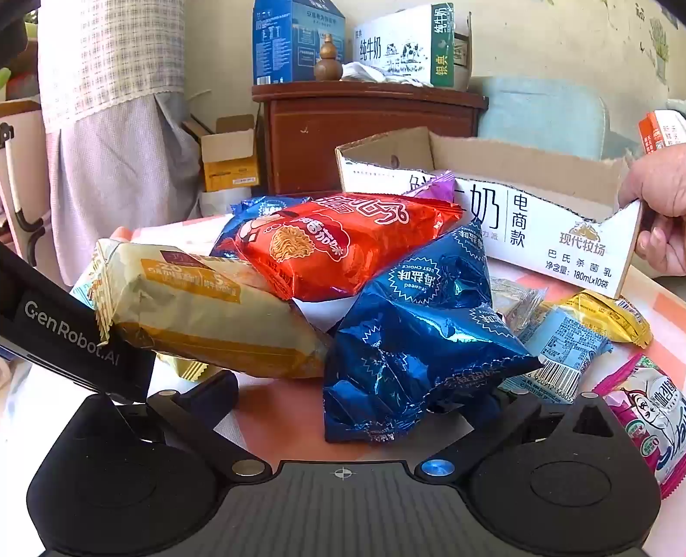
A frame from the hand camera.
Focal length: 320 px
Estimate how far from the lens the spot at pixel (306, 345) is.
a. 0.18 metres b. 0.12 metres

b

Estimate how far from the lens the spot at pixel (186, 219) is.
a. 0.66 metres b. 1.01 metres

a

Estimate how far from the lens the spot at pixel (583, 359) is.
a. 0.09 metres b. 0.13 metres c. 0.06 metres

b

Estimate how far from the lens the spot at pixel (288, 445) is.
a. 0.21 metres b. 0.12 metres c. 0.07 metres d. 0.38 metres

b

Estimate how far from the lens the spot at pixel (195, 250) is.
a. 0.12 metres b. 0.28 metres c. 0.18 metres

b

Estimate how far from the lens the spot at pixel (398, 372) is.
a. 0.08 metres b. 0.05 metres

a

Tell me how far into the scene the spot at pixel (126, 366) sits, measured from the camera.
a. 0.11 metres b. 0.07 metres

b

